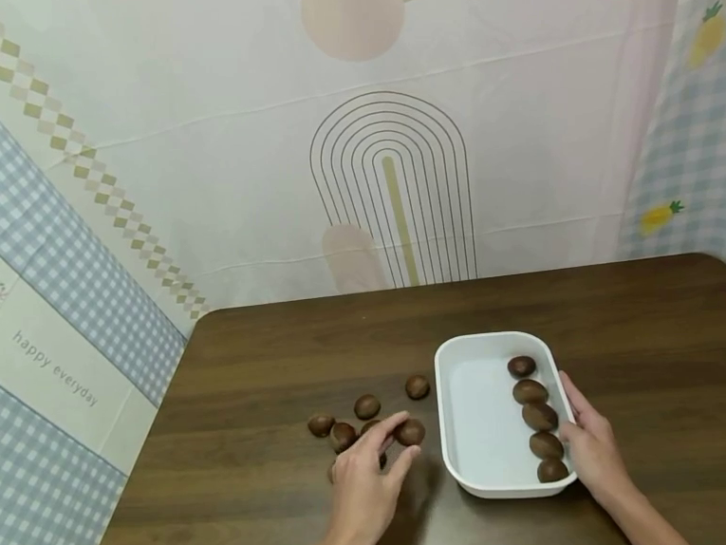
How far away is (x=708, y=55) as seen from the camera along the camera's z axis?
57.5cm

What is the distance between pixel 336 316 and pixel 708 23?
73.0 centimetres

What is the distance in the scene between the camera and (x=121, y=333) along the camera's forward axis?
0.71 m

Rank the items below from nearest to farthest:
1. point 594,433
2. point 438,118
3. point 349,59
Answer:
point 594,433 < point 349,59 < point 438,118

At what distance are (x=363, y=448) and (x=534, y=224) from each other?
0.51 m

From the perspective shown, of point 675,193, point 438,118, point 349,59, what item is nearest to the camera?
point 349,59

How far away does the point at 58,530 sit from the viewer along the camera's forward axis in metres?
0.56

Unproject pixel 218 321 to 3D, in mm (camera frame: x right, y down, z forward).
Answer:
(-286, 108, 916)

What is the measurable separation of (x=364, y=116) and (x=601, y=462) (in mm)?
564

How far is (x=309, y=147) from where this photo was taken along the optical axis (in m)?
0.69

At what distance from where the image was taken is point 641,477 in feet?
1.80

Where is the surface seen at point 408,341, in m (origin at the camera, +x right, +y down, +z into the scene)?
(0.079, 0.133, 0.785)

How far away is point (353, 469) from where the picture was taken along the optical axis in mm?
484

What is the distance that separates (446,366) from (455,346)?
3.8 centimetres

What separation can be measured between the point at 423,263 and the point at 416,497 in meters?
0.43

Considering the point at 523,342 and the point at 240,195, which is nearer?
the point at 523,342

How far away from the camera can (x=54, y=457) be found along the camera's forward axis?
0.57m

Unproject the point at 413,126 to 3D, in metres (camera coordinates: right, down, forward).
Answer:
(0.075, -0.237, 0.658)

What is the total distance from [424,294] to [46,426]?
60.8 cm

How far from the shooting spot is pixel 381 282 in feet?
2.91

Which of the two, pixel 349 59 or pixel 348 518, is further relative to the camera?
pixel 349 59

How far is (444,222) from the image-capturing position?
2.558ft

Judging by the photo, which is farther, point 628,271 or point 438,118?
point 628,271
